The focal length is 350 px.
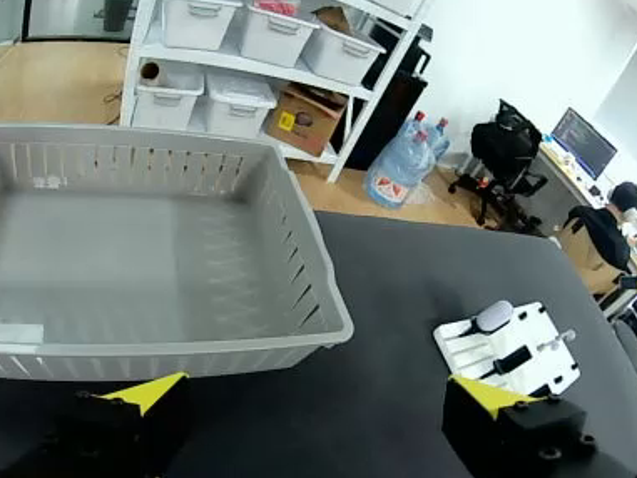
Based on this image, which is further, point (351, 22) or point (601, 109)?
point (601, 109)

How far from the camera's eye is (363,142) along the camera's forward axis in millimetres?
2082

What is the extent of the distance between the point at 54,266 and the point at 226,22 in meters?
1.263

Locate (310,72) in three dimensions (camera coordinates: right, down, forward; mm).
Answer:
(-37, -746, 1456)

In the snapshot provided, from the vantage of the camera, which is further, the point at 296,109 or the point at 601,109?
the point at 601,109

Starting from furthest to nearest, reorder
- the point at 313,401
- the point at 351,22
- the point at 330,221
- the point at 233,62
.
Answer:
1. the point at 351,22
2. the point at 233,62
3. the point at 330,221
4. the point at 313,401

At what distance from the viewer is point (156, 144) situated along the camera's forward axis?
0.336 m

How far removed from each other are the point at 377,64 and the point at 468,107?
3.703ft

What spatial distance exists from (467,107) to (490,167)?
0.558 meters

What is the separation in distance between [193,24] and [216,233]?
1154mm

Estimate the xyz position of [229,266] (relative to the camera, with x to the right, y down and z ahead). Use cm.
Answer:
(-9.0, 2.8, 35.0)

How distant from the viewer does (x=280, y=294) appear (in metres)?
0.333

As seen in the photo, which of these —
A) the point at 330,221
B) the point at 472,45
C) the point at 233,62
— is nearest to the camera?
the point at 330,221

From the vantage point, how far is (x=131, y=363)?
7.71 inches

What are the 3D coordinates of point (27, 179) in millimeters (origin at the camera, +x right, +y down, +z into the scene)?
(-313, -67, 280)

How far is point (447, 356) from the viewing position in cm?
36.8

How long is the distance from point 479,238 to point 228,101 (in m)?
1.224

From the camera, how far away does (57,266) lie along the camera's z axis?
10.13 inches

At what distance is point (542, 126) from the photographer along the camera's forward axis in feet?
8.734

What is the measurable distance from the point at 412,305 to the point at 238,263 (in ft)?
0.693

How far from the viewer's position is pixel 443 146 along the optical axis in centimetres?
233.6

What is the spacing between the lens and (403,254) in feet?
1.566
